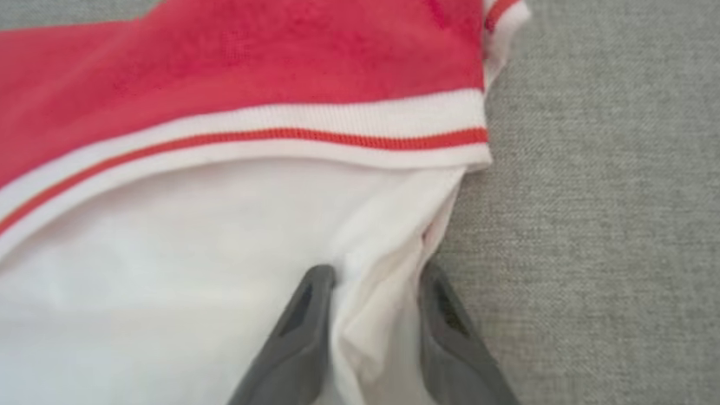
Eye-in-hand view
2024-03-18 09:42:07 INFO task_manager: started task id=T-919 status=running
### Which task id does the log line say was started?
The log line says task T-919 was started.

### camera to pixel column 478, row 293 distance pls
0.094 meters

### Tell me how far into the scene the white cloth @ column 94, row 353 sits, measured from the camera.
0.096 meters

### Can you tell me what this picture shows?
Two dark gripper fingers are on either side of a fold of white fabric, below red fabric with a red-and-white striped band, all lying on a grey woven surface.

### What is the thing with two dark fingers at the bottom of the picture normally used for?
Gripping and picking things up

### Need depth of pixel column 169, row 134 from the camera.
0.099 meters

### How far from the camera would you say pixel column 630, row 369 is?
0.086 meters

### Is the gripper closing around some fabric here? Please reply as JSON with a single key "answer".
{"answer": "yes"}

